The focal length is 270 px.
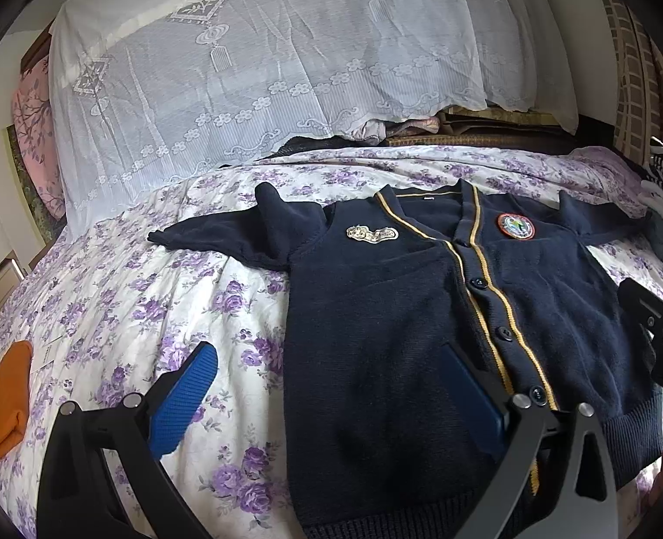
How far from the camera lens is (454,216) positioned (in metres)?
0.319

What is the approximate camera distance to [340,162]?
1.769ft

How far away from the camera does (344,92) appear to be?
0.604m

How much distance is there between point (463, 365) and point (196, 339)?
0.222m

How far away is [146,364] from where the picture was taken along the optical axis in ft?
0.638

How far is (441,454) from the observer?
0.399 feet

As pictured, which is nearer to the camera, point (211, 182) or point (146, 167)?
point (211, 182)

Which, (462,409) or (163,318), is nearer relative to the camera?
(462,409)

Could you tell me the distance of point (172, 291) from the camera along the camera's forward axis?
26.8 centimetres

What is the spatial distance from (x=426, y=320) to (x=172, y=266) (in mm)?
313

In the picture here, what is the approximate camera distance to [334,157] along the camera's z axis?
0.545 meters

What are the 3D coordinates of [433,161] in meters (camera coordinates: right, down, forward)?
(0.199, -0.210, 0.464)

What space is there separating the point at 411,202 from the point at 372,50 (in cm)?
49.4

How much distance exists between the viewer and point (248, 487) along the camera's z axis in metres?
0.131

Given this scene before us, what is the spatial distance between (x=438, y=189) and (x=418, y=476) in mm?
394

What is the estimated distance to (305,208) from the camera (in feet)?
1.106

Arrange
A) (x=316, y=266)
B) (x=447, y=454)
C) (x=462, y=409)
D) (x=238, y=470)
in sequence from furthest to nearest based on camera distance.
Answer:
(x=316, y=266), (x=238, y=470), (x=447, y=454), (x=462, y=409)

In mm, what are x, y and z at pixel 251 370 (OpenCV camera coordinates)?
(-64, 81, 199)

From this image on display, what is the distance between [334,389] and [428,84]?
0.727 meters

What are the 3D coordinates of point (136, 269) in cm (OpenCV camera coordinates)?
(-30.2, -0.1, 33.7)

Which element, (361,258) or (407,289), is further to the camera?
(361,258)

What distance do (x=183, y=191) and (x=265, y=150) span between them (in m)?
0.264

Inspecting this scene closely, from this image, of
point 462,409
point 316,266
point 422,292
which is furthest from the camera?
point 316,266
